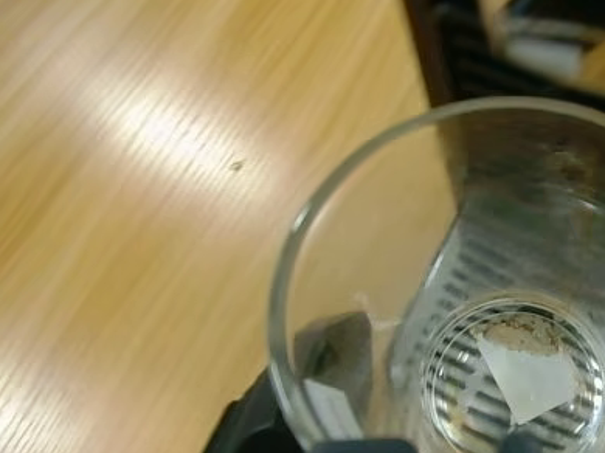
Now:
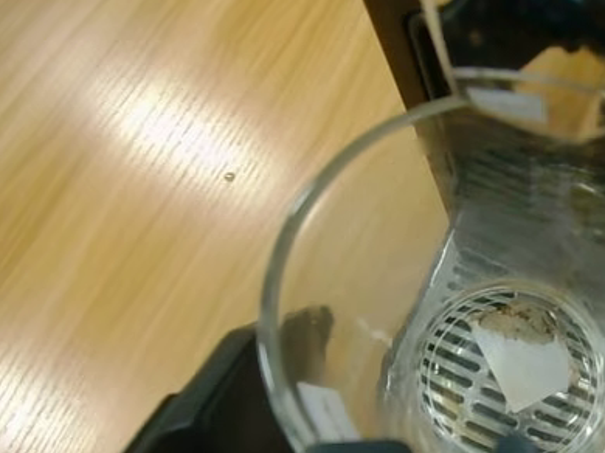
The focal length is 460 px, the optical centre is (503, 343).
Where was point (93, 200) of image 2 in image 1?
[95, 191]
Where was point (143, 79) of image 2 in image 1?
[148, 74]
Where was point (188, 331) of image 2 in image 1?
[189, 321]
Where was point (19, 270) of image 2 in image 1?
[17, 258]
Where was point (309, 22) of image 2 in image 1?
[315, 22]
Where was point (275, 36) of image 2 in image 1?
[281, 35]
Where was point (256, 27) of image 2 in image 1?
[263, 25]
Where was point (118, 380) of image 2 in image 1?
[116, 369]
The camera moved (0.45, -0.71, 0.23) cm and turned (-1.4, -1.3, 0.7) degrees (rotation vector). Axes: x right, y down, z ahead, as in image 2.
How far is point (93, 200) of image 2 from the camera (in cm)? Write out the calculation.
Match in image 1: (95, 191)
Lens distortion: too large to triangulate
Depth ≈ 19.7 cm
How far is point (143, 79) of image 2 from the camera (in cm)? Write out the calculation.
Match in image 1: (148, 74)
Lens distortion: too large to triangulate
Depth ≈ 21.2 cm
